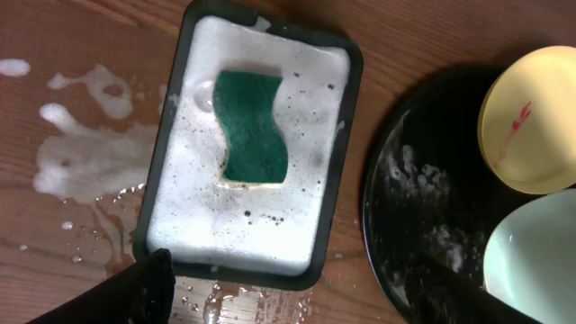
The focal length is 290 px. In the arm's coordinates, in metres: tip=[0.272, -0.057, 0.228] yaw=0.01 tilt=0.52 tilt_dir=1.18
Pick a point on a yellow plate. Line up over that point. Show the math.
Yellow plate: pixel (526, 121)
Where the gripper would land: (243, 196)
Offset right in the picture ≈ 0.359 m
Offset up in the picture ≈ 0.096 m
Picture right, in the arm's axes = (cos(yaw), sin(yaw)) = (cos(0.01), sin(0.01)) = (1.000, 0.010)
Picture up, in the arm's axes = (-sin(yaw), cos(yaw)) = (-0.010, 1.000)
Move = offset right × picture right + offset up × picture up = 0.359 × (1.000, 0.010) + 0.096 × (-0.010, 1.000) = (0.358, 0.100) m
Goal = tip + move = (0.272, -0.057) + (0.358, 0.100) = (0.630, 0.043) m
Length of the move = √(0.358² + 0.100²) = 0.372 m
Lined up already (within 0.02 m)? 0.372 ≥ 0.02, so no
